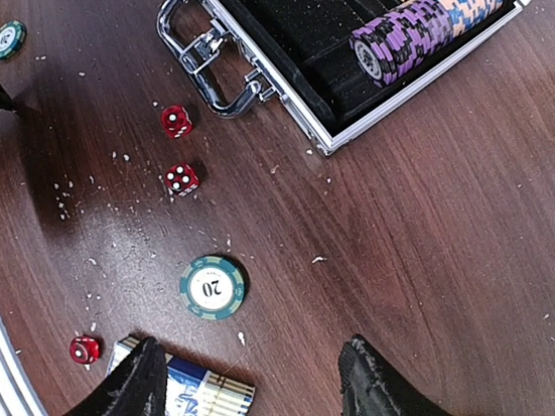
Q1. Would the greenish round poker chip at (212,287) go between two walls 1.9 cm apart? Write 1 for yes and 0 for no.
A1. 0

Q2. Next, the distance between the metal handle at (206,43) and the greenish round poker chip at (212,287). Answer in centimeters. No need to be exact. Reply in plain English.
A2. Measured point to point, the metal handle at (206,43) and the greenish round poker chip at (212,287) are 15 cm apart.

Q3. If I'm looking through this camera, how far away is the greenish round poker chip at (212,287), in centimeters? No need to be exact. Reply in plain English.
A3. Relative to the camera, the greenish round poker chip at (212,287) sits at a depth of 20 cm.

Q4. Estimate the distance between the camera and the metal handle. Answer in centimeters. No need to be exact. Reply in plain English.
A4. The estimated depth of the metal handle from the camera is 21 cm.

